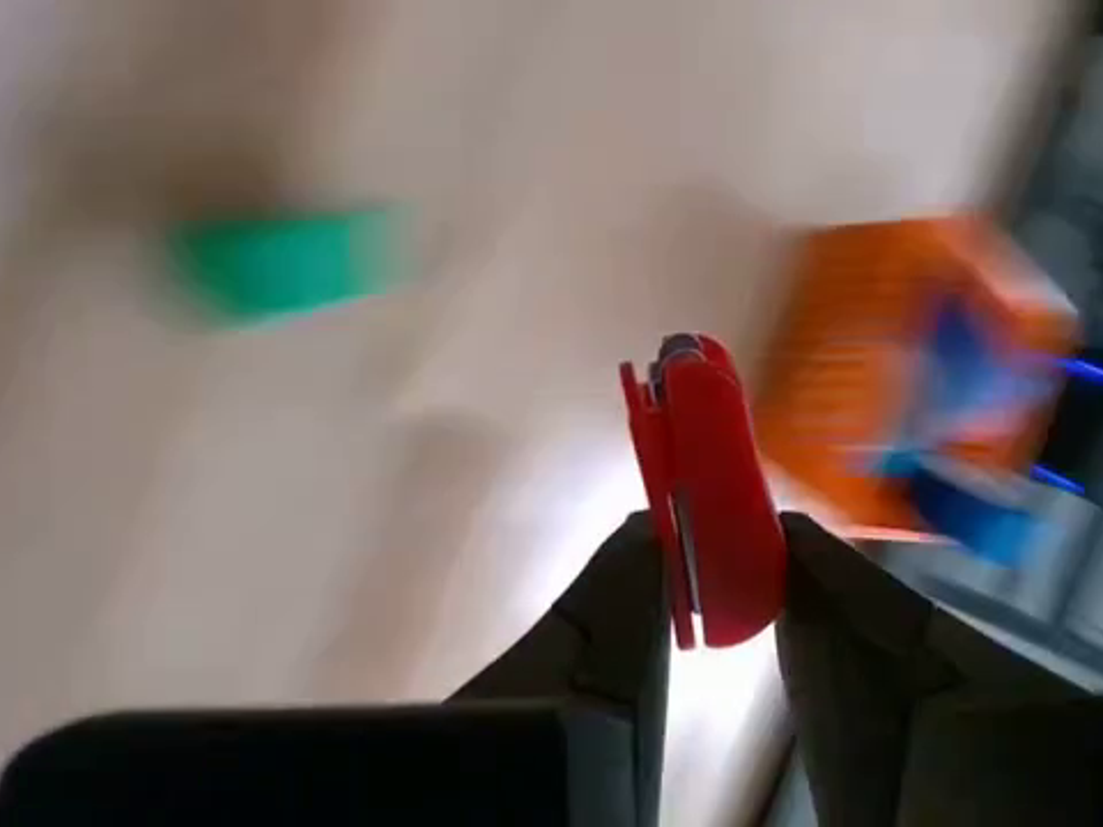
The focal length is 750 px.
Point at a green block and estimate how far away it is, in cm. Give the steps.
Position in the image: (281, 256)
Edges: (172, 276), (396, 257)
Size in pixels = √((396 − 172)² + (276 − 257)²) = 225 px
True size ≈ 4.4 cm
Distance = focal length × true size / size in pixels = 750 × 4.4 / 225 = 14.7 cm
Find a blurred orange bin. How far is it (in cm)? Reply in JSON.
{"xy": [924, 400], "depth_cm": 26.6}
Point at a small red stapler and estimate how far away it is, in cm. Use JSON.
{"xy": [706, 488], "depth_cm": 9.0}
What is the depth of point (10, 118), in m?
0.117
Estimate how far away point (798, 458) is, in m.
0.258
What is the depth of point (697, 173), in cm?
23.0
